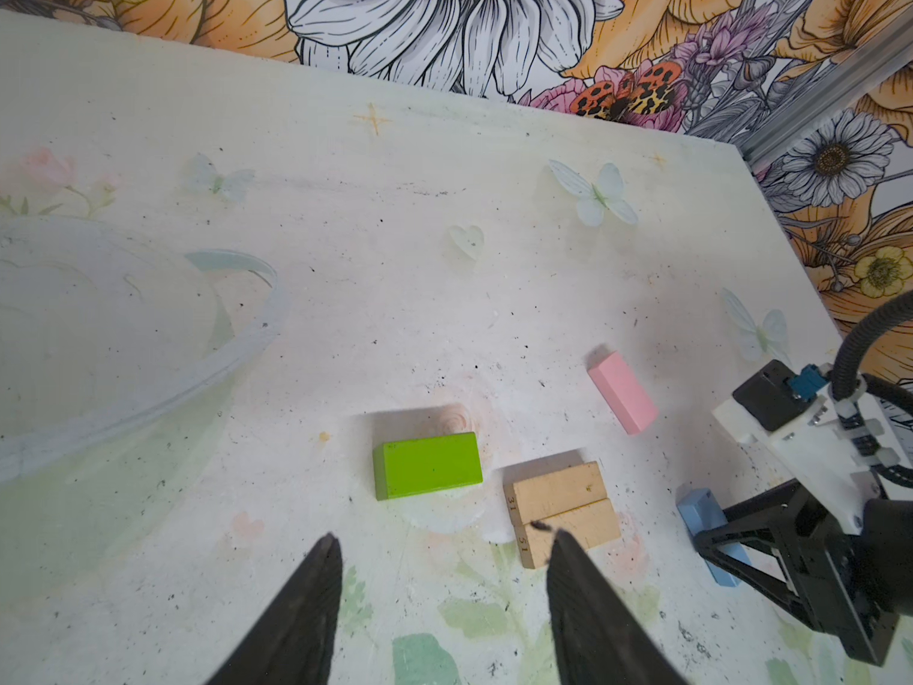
Query: With the green brick @ (435,463) as the reference, is the pink brick @ (636,410) to its left or right in the image?
Result: Right.
Query: If the gripper moves 100 mm forward, will its fingertips overshoot the pink brick @ (636,410)? Return a boolean.
Result: False
